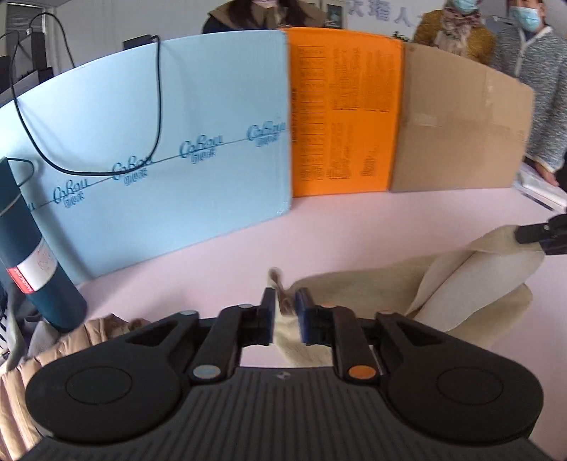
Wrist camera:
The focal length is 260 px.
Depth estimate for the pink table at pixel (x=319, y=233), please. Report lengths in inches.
15.3 in
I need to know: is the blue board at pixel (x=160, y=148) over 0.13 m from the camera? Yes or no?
yes
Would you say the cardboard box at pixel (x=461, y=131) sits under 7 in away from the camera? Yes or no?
no
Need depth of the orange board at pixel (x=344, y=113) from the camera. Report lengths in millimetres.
390 mm
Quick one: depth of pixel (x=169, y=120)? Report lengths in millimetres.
265 mm
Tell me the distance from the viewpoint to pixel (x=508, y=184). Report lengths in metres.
0.505 m
